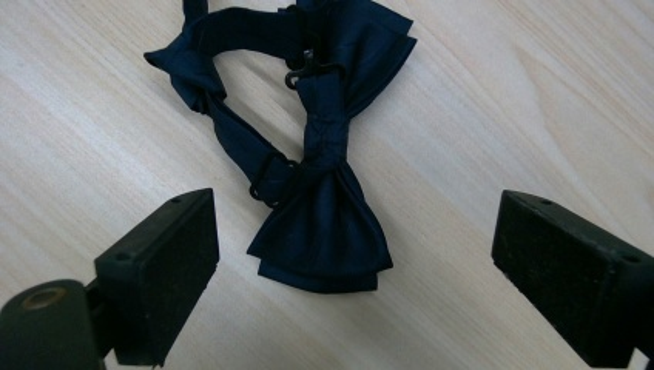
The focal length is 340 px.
Which is further off, the surface at (192,282) or the surface at (461,261)? Return JSON. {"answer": "surface at (461,261)"}
I need the actual distance from the surface at (178,278) to the surface at (329,47), not the on-screen one. (in centimeters) Return JSON. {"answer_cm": 10.6}
What's the depth to the surface at (225,227) (centimeters)? Return JSON. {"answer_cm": 14.2}
How far does the camera sit from the surface at (178,278) (centimeters)? Return JSON. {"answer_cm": 7.3}
depth from camera for the surface at (329,47)
(in centimeters) Return JSON. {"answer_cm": 13.7}
